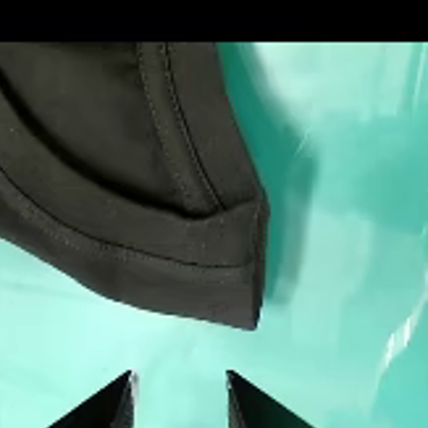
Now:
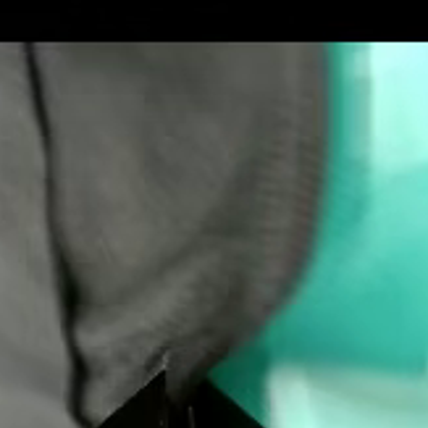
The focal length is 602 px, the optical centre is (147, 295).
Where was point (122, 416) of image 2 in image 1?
on the gripper
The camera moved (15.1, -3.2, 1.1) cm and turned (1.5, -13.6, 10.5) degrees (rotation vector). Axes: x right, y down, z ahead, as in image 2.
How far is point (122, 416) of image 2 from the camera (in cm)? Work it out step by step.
Same point in image 1: it moves with the camera, so can't triangulate
Depth by eye ≈ 13.3 cm
